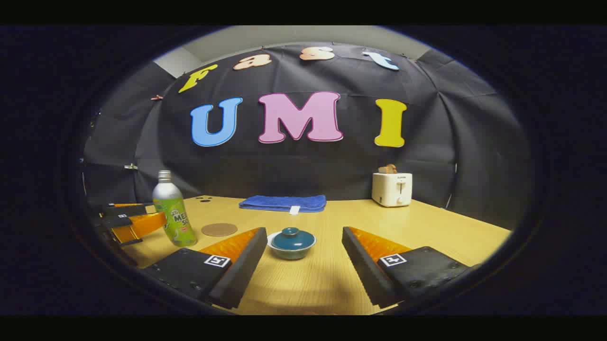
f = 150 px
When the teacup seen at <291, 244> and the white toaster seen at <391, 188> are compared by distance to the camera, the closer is the teacup.
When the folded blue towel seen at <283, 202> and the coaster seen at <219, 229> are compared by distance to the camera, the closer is the coaster.
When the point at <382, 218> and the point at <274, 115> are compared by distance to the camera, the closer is the point at <382, 218>.
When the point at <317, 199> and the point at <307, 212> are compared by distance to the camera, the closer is the point at <307, 212>.
